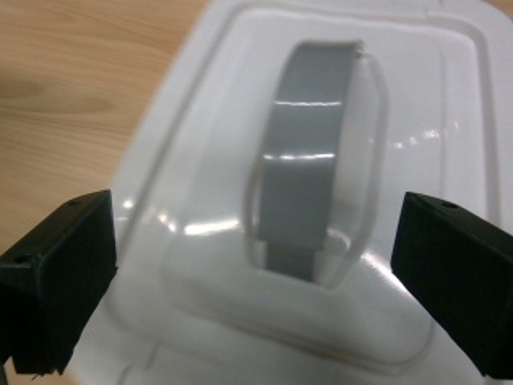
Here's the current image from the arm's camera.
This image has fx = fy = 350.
Operator: Answer down or up: on screen, which way is the white lid from the grey tape handle?
Robot: down
Operator: I need to know whether the grey tape handle is too wide for fingers that open to 1.3 cm. Is it? Return a boolean.
Robot: True
Operator: For a robot that picked up the grey tape handle, which way would it carry it to reach the white lid, left or right in the frame?
Robot: left
